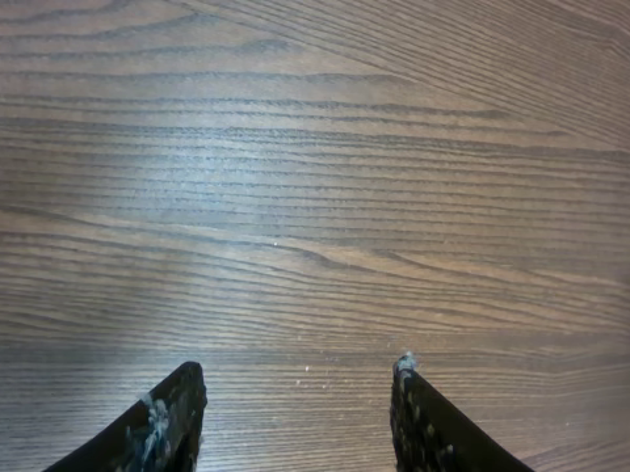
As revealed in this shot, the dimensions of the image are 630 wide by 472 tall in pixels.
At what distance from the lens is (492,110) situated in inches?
12.90

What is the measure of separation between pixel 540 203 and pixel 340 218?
7.40 inches

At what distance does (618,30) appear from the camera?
0.380 metres

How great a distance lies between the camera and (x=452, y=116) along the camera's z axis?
1.024ft

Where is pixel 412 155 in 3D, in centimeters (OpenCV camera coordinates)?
(6.8, -5.6, 30.1)

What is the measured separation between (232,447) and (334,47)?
26.0cm

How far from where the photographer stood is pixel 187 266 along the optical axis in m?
0.243

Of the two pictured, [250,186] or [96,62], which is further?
[250,186]

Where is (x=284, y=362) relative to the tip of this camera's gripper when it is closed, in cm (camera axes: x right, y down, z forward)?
(-1.7, 4.8, 18.0)

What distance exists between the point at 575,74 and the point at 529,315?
20.8 centimetres

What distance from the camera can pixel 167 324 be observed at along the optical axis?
0.793 ft

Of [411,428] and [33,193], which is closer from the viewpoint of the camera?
[411,428]

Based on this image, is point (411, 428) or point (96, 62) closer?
point (411, 428)

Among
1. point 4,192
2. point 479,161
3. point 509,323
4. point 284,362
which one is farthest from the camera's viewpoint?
point 509,323

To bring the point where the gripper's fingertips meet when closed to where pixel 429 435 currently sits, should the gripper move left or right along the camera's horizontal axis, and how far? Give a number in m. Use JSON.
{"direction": "right", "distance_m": 0.022}

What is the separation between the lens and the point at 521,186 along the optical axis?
348mm

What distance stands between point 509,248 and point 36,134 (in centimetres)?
33.4

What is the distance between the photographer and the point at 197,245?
0.802 ft

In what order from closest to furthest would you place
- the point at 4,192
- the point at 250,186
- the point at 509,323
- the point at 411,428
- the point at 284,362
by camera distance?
1. the point at 411,428
2. the point at 4,192
3. the point at 250,186
4. the point at 284,362
5. the point at 509,323

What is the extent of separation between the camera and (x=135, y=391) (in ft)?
0.780

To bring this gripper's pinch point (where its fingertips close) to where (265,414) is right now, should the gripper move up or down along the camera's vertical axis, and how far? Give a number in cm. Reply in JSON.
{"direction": "down", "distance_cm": 8.2}

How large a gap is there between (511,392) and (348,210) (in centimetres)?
22.6

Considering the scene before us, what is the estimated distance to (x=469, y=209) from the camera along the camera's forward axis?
0.327 meters

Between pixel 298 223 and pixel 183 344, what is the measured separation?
0.100m

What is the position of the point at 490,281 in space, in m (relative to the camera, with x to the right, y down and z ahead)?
(0.140, 0.036, 0.343)

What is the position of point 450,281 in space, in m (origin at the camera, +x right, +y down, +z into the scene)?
(0.103, 0.034, 0.326)

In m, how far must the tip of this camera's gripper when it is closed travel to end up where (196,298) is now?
0.166
